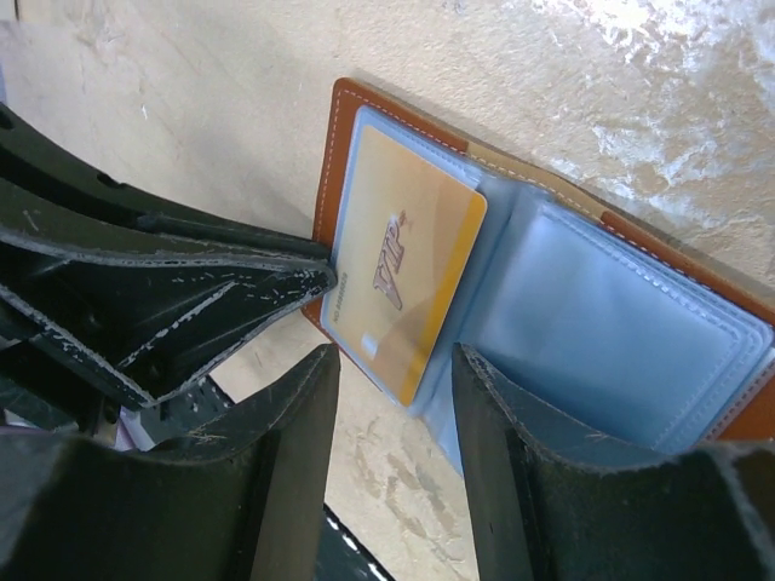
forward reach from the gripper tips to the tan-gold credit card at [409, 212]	3.3 cm
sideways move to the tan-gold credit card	Right: 0.5 cm
